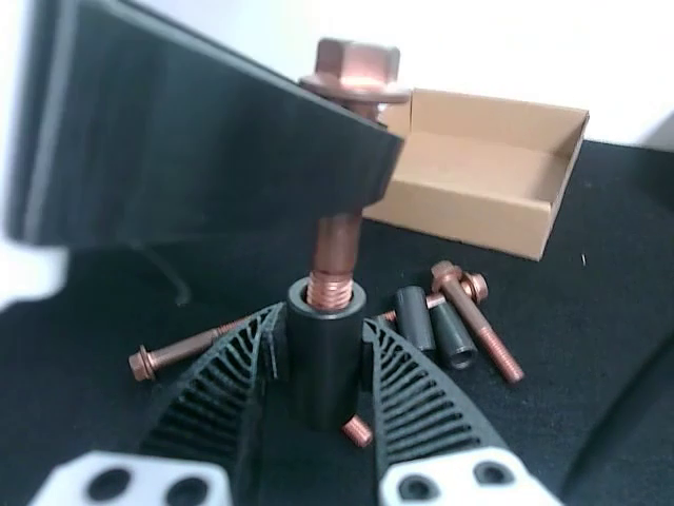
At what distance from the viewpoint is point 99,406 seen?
0.245 m

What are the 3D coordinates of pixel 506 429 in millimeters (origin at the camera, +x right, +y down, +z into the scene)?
(72, 81, 218)

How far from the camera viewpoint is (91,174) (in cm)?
5.1

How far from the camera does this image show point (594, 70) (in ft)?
1.275

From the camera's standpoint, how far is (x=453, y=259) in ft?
1.020

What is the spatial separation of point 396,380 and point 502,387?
153 mm

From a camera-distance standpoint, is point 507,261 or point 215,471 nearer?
point 215,471

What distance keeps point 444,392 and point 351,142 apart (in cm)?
5.4

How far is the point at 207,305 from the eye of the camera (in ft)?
0.975

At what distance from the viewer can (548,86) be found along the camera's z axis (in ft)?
1.349

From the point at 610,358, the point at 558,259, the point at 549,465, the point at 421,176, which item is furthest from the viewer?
the point at 421,176

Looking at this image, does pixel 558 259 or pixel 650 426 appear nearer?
pixel 650 426

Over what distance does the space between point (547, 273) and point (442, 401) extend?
0.740ft

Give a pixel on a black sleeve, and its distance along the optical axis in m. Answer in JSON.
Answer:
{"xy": [324, 359], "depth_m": 0.115}

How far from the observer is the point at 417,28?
0.432m

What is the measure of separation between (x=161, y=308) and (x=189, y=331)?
0.098 feet

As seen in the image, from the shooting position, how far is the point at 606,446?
210 millimetres

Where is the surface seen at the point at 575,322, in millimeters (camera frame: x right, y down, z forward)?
(125, 38, 264)
